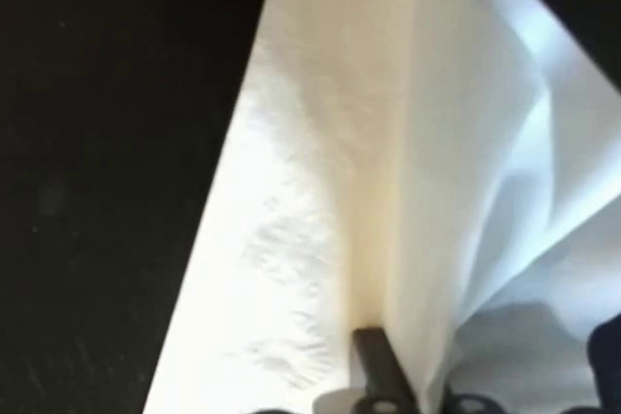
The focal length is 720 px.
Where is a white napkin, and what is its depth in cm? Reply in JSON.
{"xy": [450, 192], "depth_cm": 14.7}
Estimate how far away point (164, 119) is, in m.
0.156
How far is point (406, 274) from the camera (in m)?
0.152
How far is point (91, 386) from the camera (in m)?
0.188
